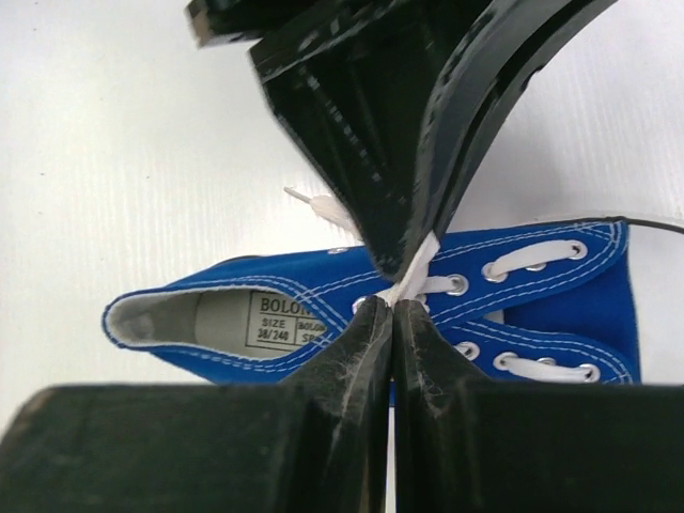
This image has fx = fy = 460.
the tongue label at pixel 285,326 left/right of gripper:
left
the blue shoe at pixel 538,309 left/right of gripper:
right
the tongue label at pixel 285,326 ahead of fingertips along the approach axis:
3 cm
